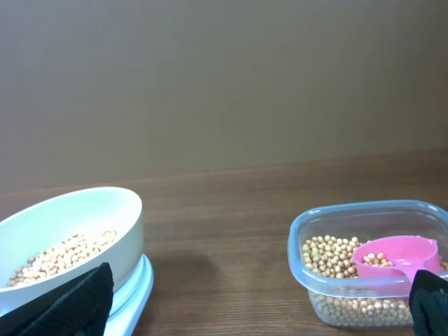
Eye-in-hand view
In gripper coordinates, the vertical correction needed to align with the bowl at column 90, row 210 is 13.3 cm down.
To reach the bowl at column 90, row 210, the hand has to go left.
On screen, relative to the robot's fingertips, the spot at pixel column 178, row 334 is lower.
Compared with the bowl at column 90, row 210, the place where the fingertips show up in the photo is lower.
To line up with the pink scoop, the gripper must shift right.
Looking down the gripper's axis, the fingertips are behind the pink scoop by 17.1 cm.
